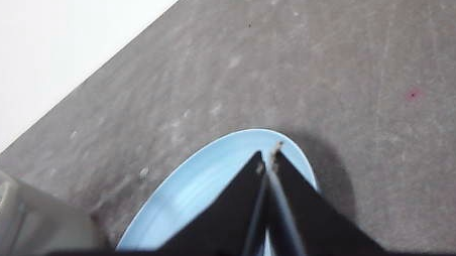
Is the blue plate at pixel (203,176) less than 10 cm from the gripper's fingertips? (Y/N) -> N.
